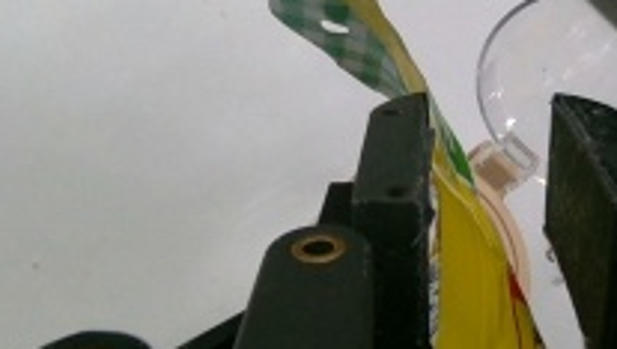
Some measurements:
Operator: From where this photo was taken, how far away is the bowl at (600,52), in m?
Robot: That's 0.200 m.
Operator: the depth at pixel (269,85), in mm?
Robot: Estimated at 336 mm.
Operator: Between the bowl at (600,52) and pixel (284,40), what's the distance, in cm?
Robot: I get 18.8 cm.
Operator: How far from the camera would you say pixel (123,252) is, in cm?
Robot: 28.5 cm or so.
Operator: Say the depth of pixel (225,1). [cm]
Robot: 34.8 cm.
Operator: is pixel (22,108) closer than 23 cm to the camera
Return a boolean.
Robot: false
